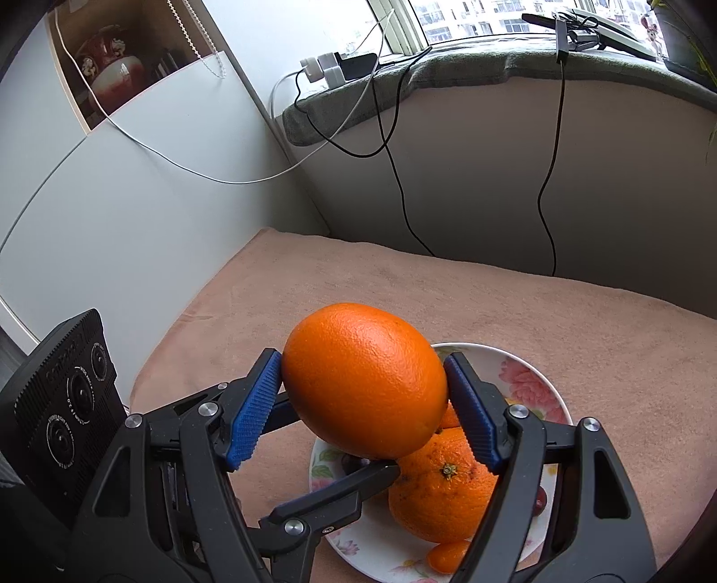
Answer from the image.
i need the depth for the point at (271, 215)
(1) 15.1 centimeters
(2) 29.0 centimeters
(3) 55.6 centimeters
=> 3
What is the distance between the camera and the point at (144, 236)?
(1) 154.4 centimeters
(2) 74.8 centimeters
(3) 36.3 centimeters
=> 3
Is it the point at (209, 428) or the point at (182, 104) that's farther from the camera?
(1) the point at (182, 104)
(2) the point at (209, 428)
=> 1
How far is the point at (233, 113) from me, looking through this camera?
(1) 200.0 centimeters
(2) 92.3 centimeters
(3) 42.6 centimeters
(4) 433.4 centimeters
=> 3
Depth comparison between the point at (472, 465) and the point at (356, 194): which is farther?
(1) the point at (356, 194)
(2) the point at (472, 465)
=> 1
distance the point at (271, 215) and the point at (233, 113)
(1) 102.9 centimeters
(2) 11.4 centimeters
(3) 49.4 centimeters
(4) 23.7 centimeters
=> 4
